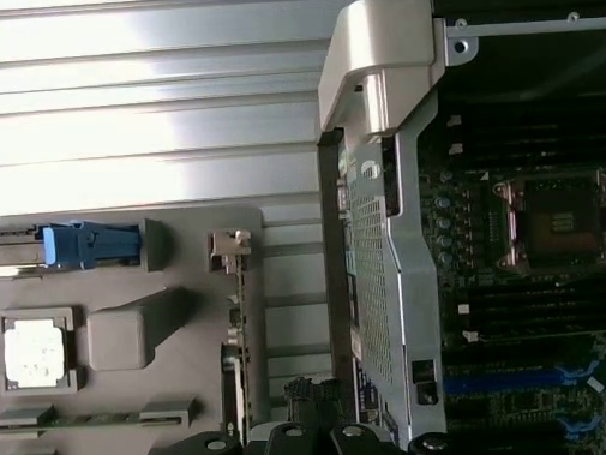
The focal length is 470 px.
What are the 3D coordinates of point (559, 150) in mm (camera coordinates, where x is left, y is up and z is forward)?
(-194, 58, 364)

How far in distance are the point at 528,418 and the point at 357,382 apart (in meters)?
0.136

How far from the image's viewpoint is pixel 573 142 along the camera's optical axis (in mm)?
364

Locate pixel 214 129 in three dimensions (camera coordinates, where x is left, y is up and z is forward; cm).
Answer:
(6.9, 7.6, 37.1)

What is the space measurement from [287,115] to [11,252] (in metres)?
0.226

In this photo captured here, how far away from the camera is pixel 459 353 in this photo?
1.165 ft

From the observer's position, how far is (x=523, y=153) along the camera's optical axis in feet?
1.189

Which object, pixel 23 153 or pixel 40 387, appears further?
pixel 23 153

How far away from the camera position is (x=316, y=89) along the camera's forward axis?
375 millimetres

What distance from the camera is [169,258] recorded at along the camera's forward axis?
36.3cm

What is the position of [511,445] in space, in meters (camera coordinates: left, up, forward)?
(-0.160, -0.167, 0.355)

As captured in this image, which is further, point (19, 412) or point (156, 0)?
point (156, 0)

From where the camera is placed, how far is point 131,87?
36.9 cm

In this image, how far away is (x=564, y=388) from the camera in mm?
359

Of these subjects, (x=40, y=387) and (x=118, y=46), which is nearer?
(x=40, y=387)

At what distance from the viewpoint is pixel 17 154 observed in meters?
0.364

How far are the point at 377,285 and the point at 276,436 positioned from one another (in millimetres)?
152

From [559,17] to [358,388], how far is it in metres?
0.264

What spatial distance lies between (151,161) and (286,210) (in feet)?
0.367

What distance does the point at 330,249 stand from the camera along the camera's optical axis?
355mm

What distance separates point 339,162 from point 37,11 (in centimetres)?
26.4
